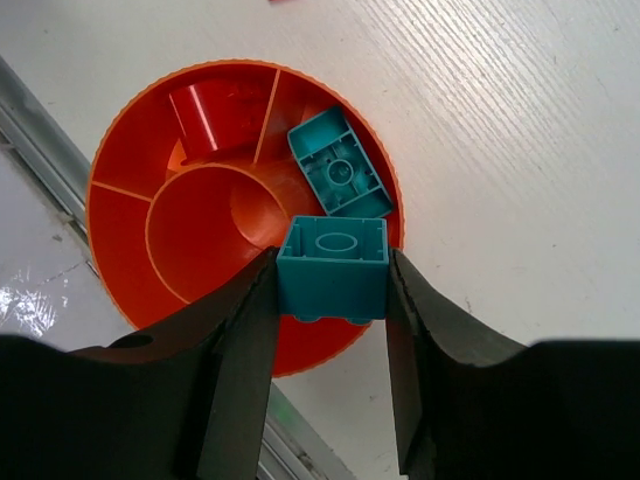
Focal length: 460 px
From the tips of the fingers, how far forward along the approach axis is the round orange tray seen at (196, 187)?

5.8 centimetres.

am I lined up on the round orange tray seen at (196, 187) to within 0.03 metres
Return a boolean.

False

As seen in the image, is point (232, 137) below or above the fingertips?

Above.

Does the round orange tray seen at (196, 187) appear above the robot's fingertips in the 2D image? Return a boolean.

True.

